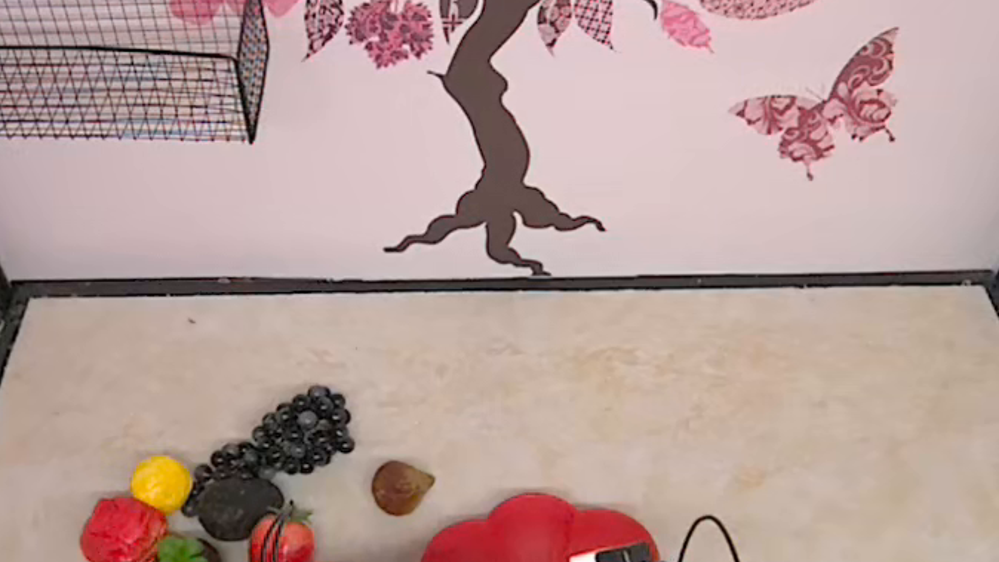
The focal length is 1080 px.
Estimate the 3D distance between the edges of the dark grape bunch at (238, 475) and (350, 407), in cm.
12.8
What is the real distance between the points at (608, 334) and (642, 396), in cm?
9.8
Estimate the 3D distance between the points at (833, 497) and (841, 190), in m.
0.356
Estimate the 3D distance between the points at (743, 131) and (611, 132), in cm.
14.1
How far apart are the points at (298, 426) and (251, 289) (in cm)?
27.8
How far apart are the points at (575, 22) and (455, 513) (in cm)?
49.0
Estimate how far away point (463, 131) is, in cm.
114.0
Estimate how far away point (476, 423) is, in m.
1.117
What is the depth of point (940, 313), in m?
1.224
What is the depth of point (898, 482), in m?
1.075
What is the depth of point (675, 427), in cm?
111.1
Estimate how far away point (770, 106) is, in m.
1.133
